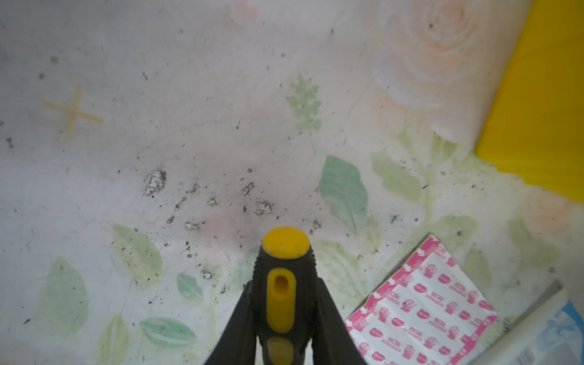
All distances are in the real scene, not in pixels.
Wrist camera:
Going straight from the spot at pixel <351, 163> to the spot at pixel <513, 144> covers 4 inches.
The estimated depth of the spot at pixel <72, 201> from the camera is 5 inches.
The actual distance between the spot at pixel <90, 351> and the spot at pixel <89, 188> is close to 4 inches.
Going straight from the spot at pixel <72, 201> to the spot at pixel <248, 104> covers 5 inches.
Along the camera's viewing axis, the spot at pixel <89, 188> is 5 inches out.
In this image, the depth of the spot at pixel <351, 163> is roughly 5 inches.
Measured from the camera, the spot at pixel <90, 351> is 5 inches away.
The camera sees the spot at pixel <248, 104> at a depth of 5 inches.
